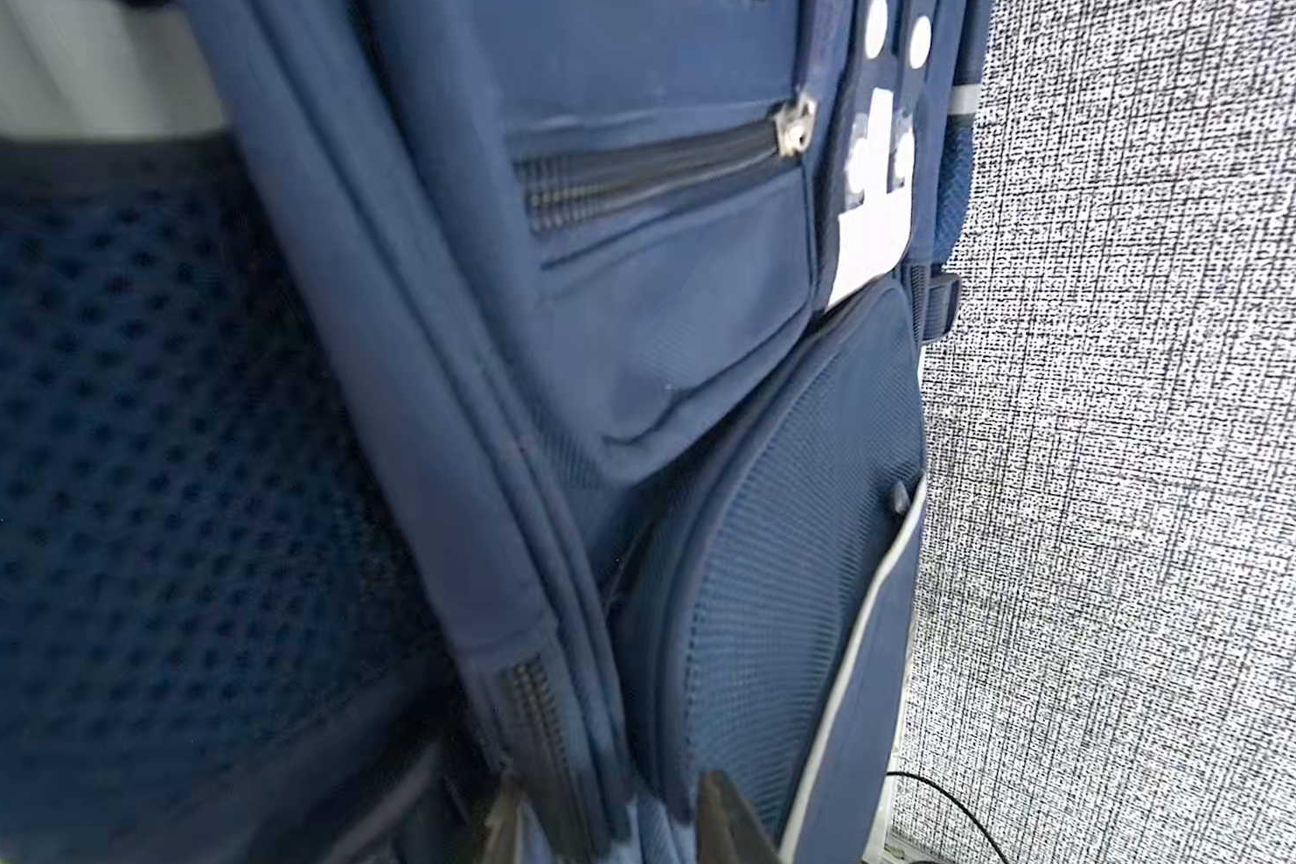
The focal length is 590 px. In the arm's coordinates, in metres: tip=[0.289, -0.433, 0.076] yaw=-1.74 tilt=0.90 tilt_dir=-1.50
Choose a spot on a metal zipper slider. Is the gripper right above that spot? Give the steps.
Metal zipper slider: pixel (796, 118)
Spot straight below the gripper: (591, 790)
Error right in the image ≈ 0.066 m
Error up in the image ≈ 0.104 m
Image right, in the arm's axes = (cos(yaw), sin(yaw)) = (cos(-1.74), sin(-1.74)) = (-0.168, -0.986)
Image up, in the arm's axes = (-sin(yaw), cos(yaw)) = (0.986, -0.168)
Move = error right × image right + error up × image up = 0.066 × (-0.168, -0.986) + 0.104 × (0.986, -0.168) = (0.091, -0.083) m
Goal = tip + move = (0.289, -0.433) + (0.091, -0.083) = (0.380, -0.516) m
Distance to move = √(0.091² + (-0.083)²) = 0.123 m
Lined up (within 0.02 m)? 0.123 ≥ 0.02, so no
